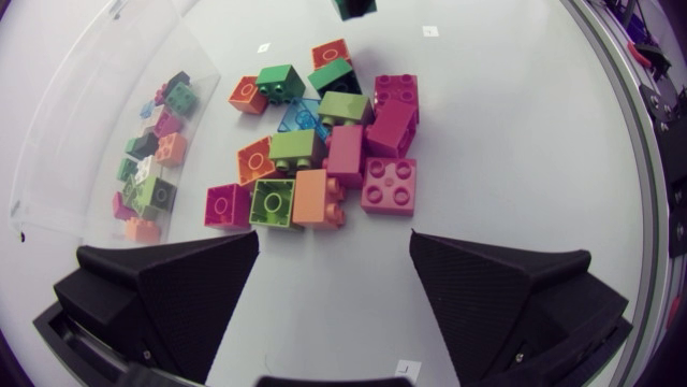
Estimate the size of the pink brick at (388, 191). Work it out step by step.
Real span ~ 3.3 cm
Opposite edges: (387, 213), (390, 158)
Span in the image = sqrt((390 - 387)**2 + (213 - 158)**2) = 55 px
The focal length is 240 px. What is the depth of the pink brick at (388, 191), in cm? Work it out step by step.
Depth = focal length * real span / span in the image = 240 * 3.3 / 55 = 14.4 cm
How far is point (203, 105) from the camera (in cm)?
25.3
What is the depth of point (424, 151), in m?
0.159
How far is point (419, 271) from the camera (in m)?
0.097
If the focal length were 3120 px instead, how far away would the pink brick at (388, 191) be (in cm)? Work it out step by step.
Depth = focal length * real span / span in the image = 3120 * 3.3 / 55 = 187.2 cm
